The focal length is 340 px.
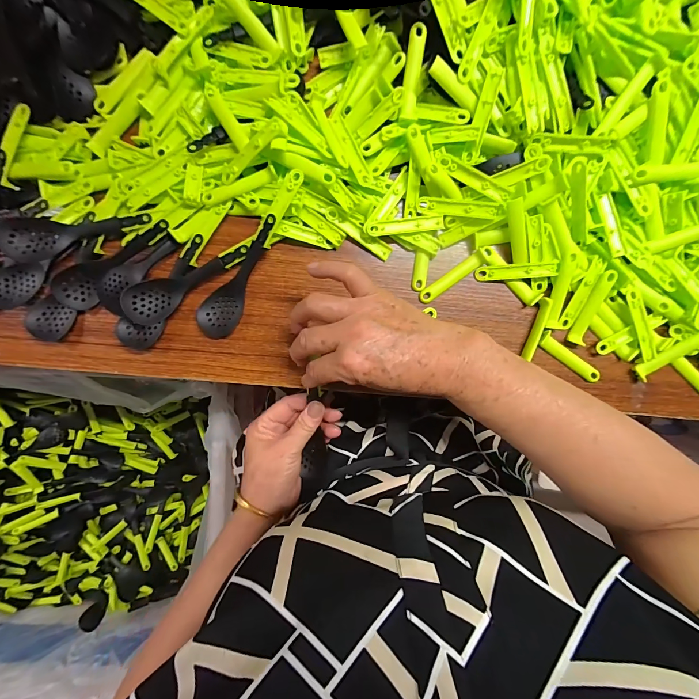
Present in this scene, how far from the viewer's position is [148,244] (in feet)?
1.100

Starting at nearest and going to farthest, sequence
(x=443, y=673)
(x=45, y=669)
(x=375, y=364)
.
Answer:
1. (x=443, y=673)
2. (x=375, y=364)
3. (x=45, y=669)

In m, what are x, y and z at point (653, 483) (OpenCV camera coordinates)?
(0.214, 0.094, 0.236)

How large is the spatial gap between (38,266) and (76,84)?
0.178 meters

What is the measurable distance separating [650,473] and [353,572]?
0.221 meters

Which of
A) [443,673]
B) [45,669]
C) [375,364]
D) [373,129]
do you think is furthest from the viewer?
[45,669]

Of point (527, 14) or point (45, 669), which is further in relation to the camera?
point (45, 669)

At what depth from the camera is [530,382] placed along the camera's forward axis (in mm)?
258

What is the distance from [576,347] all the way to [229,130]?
40.4 cm

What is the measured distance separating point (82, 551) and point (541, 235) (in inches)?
41.67

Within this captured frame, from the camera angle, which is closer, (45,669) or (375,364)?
(375,364)

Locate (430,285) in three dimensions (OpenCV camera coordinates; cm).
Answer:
(8.4, -6.6, 34.5)

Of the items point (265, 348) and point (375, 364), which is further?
point (265, 348)

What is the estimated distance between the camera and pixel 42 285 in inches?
13.47

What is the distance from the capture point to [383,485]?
0.295 m

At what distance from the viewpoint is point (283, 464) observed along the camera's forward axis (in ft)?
1.072

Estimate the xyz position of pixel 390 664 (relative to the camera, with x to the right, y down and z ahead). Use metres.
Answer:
(0.019, 0.148, 0.158)

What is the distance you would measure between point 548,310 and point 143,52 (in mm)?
465

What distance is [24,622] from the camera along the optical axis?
0.738 meters

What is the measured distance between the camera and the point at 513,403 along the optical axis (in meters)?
0.256

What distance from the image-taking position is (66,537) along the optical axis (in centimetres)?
73.1

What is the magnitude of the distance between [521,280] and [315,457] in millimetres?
292

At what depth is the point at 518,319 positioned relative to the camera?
1.147ft
